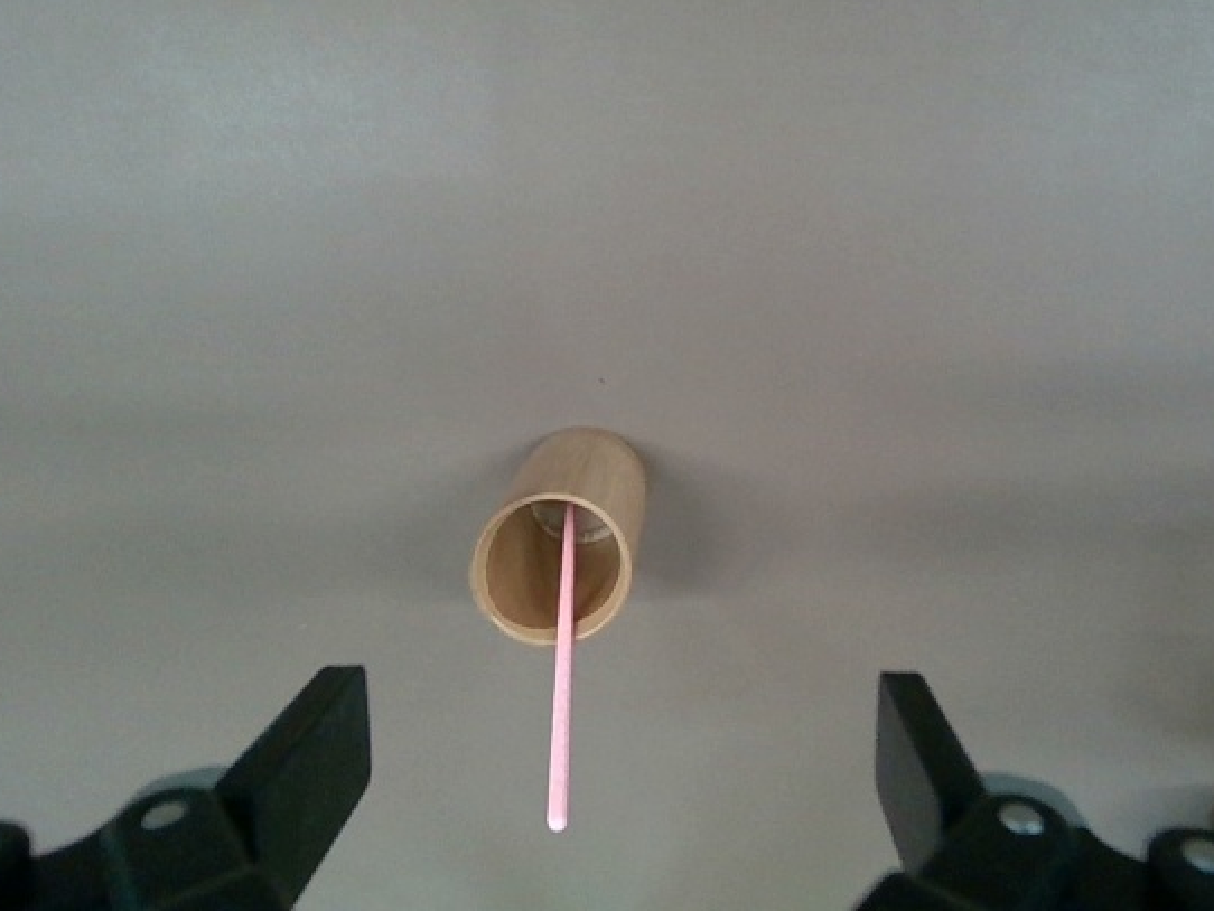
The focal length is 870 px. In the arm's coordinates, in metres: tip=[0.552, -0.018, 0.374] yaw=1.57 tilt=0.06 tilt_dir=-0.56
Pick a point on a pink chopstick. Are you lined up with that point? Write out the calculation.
Pink chopstick: at (565, 565)
Spot straight below the gripper: (685, 372)
Offset right in the picture ≈ -0.062 m
Offset up in the picture ≈ -0.089 m
Picture right, in the arm's axes = (cos(yaw), sin(yaw)) = (cos(1.57), sin(1.57)) = (0.001, 1.000)
Picture up, in the arm's axes = (-sin(yaw), cos(yaw)) = (-1.000, 0.001)
Move = offset right × picture right + offset up × picture up = -0.062 × (0.001, 1.000) + (-0.089) × (-1.000, 0.001) = (0.089, -0.062) m
Goal = tip + move = (0.552, -0.018) + (0.089, -0.062) = (0.641, -0.080) m
Distance to move = √(0.089² + (-0.062)²) = 0.108 m
Lined up (within 0.02 m)? 0.108 ≥ 0.02, so no
